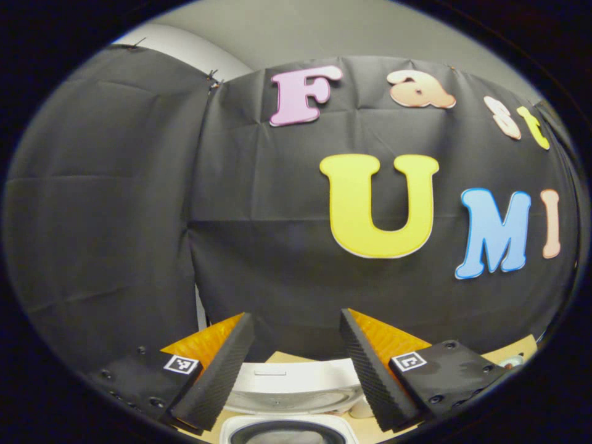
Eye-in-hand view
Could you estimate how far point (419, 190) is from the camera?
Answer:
19 inches
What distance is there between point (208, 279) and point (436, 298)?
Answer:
33 inches
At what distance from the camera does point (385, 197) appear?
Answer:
21 inches
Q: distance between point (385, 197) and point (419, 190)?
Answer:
4 inches
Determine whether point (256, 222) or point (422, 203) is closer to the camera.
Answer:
point (422, 203)
